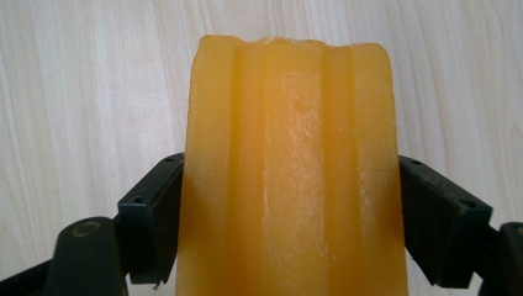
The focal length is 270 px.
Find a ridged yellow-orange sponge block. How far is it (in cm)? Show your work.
Position in the image: (291, 221)
Edge pixels: (185, 165), (397, 165)
Span in the image = 397 - 185 = 212 px
Actual span ≈ 6.3 cm
Depth = focal length × actual span / span in the image = 270 × 6.3 / 212 = 8.0 cm
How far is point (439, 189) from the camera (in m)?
0.070
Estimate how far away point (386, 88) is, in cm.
8.2
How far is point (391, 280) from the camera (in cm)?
7.4
